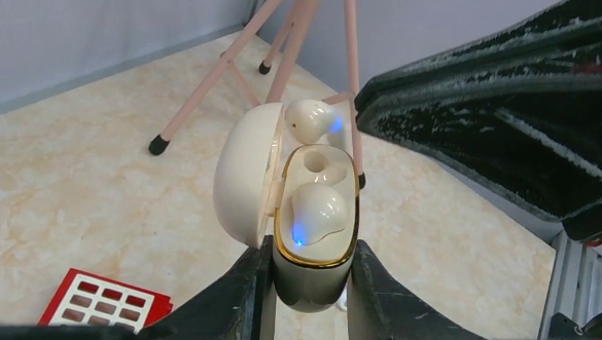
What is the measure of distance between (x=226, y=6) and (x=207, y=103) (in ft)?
0.86

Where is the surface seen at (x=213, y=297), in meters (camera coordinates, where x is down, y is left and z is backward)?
(0.027, 0.019, -0.095)

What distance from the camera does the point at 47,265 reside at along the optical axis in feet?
1.43

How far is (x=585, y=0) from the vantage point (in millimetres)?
117

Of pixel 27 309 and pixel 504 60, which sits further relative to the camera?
pixel 27 309

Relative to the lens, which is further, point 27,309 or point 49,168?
point 49,168

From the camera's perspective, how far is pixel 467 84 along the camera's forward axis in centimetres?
11.6

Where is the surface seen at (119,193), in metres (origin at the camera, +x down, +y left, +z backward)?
(0.028, 0.213, -0.524)

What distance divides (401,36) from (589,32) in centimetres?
71.0

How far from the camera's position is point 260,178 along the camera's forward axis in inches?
4.51

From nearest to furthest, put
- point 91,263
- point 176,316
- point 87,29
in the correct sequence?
1. point 176,316
2. point 91,263
3. point 87,29

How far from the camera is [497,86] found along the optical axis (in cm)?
11.3

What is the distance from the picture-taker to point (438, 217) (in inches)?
27.54

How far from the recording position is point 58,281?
0.43 m

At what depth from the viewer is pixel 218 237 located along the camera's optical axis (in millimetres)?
530

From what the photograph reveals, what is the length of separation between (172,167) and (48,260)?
187 mm

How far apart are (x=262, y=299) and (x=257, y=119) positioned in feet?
0.16

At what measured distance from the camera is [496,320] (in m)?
0.59

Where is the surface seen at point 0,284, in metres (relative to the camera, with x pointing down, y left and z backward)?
(0.106, 0.280, -0.410)

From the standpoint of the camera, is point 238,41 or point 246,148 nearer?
point 246,148

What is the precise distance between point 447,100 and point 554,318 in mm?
645

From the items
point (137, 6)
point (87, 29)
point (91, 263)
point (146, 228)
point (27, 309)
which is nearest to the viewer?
point (27, 309)

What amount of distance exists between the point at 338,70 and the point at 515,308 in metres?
0.53
